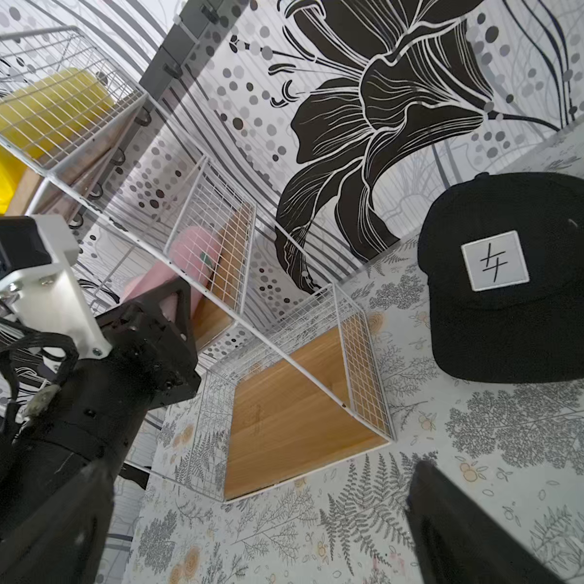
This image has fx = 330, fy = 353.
The arm's lateral step to align the jaws with the black cap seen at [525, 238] is 25.3 centimeters right.
Only counting the approach direction, the black cap is forward of the fingertip plane by 24.2 centimeters.
